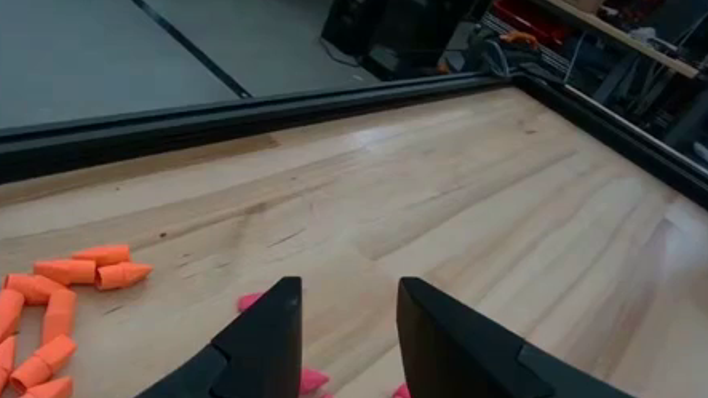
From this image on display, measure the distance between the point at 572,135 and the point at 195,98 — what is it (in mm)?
1660

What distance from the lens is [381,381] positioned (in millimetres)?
247

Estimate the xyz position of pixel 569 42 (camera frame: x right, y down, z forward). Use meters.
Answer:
(1.348, -0.982, 3.386)

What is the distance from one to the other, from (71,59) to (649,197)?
1959mm

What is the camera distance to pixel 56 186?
0.842 ft

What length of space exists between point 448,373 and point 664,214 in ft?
1.975

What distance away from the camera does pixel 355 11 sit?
10.249 ft

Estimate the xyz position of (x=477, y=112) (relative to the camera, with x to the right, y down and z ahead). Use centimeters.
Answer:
(14.0, -9.9, 61.0)

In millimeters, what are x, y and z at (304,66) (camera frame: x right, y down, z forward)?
(-270, -710, 2786)

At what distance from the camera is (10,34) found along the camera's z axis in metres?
1.846

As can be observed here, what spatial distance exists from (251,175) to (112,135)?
88 millimetres

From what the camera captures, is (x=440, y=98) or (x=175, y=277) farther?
(x=440, y=98)

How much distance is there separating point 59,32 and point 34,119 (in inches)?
25.93

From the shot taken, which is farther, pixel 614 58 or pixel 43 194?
pixel 614 58

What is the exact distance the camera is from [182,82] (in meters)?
2.105

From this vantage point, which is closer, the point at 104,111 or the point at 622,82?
the point at 104,111

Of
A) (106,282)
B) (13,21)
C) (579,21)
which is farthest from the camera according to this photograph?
(579,21)

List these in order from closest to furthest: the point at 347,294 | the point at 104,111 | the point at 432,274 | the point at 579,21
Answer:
the point at 347,294
the point at 432,274
the point at 104,111
the point at 579,21

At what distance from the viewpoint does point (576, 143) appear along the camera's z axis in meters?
0.670

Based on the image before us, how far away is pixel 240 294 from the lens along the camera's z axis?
0.252 metres

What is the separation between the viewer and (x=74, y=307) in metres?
0.200

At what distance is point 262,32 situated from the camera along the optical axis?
2916mm

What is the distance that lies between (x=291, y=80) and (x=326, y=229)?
2347 mm
